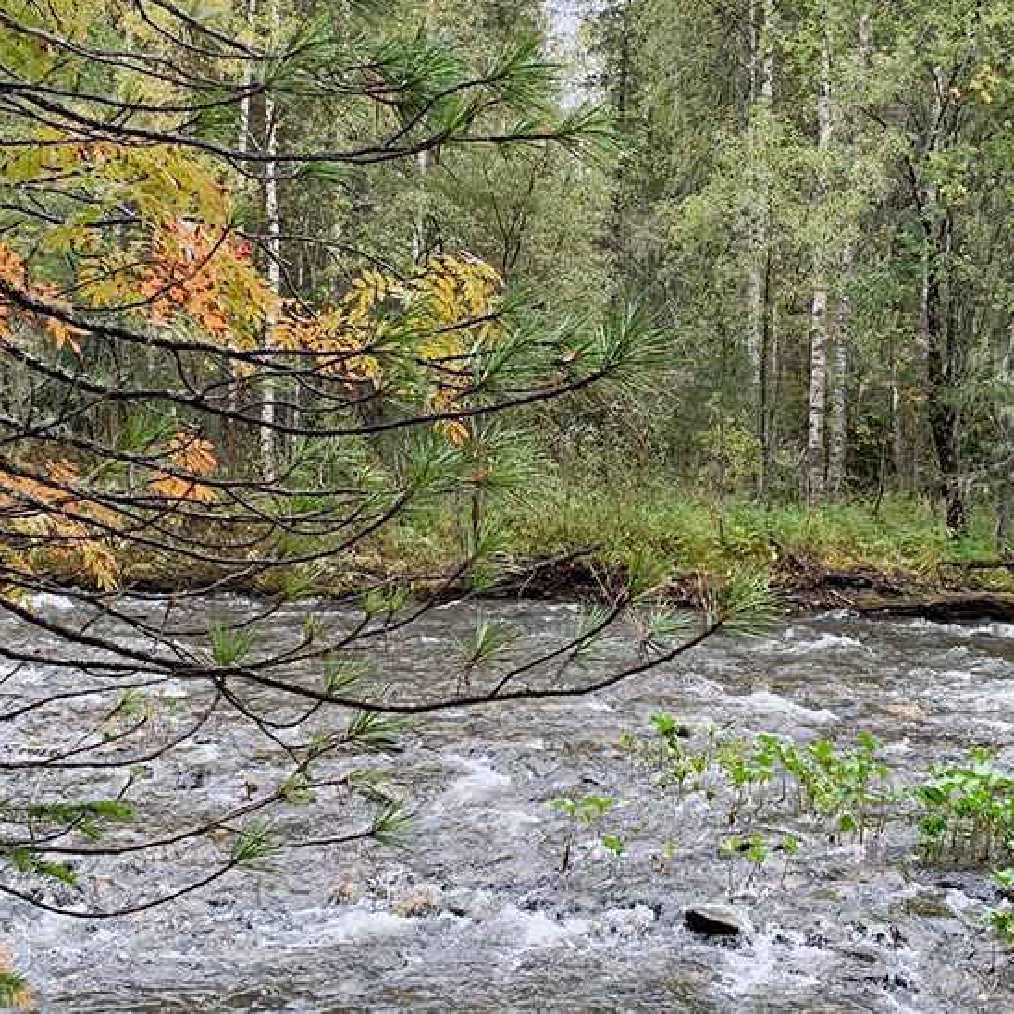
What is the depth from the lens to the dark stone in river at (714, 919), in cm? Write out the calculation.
Opposite edges: (683, 922), (746, 924)
Real size parallel to the image plane ≈ 25.3 cm
Size in pixels = √((746 − 683)² + (924 − 922)²) = 63 px
Focal length ≈ 1200 px
Distance from the camera = focal length × real size / size in pixels = 1200 × 25.3 / 63 = 481.9 cm
